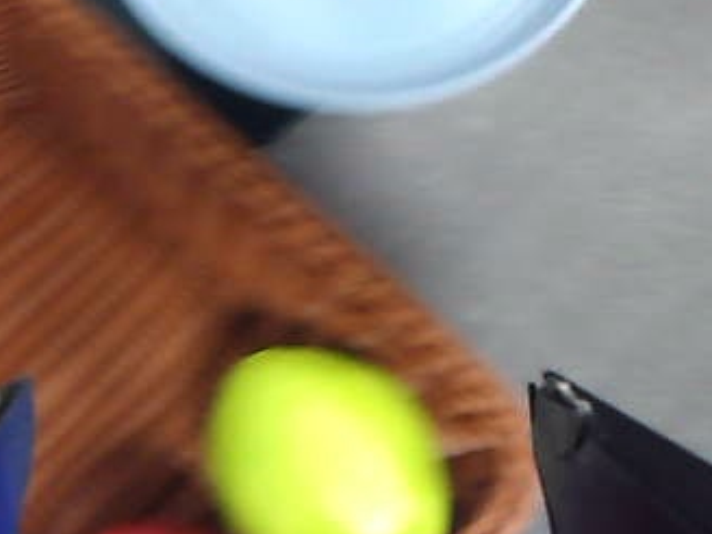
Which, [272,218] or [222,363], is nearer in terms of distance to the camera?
[272,218]

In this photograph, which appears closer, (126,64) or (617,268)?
(126,64)

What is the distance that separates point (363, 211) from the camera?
1.355ft

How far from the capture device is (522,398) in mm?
394

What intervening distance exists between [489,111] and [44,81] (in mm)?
189

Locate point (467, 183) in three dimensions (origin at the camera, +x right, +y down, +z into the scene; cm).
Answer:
(4.7, -3.5, 41.5)

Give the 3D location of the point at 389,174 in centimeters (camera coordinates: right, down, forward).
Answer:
(1.4, -3.9, 41.6)

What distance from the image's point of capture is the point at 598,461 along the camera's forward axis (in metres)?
0.090

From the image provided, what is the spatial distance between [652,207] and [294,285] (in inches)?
6.05

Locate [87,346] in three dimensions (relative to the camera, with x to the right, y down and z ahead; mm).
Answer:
(-107, 32, 389)

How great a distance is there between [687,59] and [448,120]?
0.342 ft

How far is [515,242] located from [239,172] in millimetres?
123

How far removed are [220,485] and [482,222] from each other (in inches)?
6.18

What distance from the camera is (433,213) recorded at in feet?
1.352

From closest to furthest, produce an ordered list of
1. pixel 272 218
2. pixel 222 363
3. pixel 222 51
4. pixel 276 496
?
1. pixel 276 496
2. pixel 272 218
3. pixel 222 363
4. pixel 222 51

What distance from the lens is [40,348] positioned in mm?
390

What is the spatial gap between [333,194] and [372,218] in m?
0.020

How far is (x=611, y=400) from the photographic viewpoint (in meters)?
0.393

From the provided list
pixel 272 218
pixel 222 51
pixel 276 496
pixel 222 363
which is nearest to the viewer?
pixel 276 496

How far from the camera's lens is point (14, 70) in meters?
0.403

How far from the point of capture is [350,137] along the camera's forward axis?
420mm

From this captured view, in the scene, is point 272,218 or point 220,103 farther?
point 220,103

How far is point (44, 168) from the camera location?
41.0 cm
